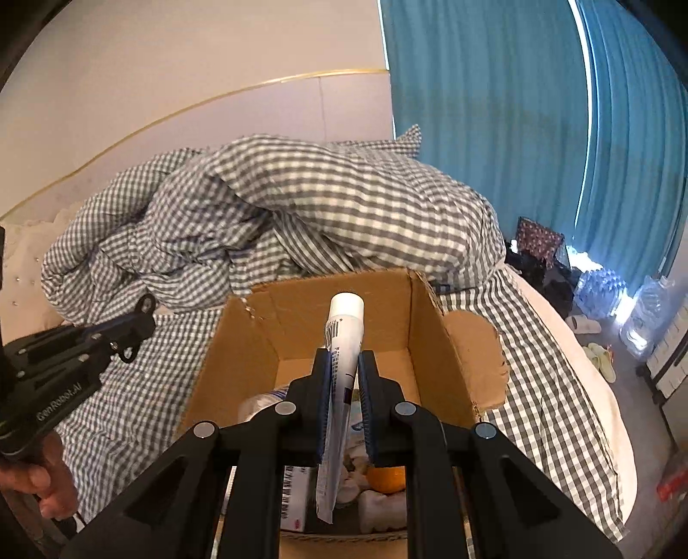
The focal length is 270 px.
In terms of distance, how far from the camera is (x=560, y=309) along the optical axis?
1.139 meters

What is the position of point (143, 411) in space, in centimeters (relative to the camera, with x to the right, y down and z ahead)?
(-35.8, 22.0, 33.6)

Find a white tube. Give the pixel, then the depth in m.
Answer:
(343, 344), 0.133 m

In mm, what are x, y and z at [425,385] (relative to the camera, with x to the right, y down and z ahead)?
(101, 121, 307)

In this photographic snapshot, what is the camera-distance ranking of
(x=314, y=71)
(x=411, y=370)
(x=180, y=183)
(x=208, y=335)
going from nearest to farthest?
(x=411, y=370) < (x=180, y=183) < (x=208, y=335) < (x=314, y=71)

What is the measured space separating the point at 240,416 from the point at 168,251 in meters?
0.418

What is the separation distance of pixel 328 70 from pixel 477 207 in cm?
110.4

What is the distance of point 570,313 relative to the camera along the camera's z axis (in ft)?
3.605

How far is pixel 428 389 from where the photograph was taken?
0.956 feet

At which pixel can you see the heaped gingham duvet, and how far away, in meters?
[300, 206], 0.343 meters

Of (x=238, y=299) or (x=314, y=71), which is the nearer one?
(x=238, y=299)

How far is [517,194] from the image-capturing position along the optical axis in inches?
55.80

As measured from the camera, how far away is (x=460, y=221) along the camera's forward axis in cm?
32.7

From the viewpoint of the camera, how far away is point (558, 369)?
0.295m

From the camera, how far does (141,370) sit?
0.424 m

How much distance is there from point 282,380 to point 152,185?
22.34 inches

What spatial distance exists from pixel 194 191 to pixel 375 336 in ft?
1.322

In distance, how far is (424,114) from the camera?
112.0 centimetres

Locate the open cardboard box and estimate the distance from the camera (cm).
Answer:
(434, 344), 26.8 cm

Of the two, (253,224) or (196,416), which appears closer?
(196,416)
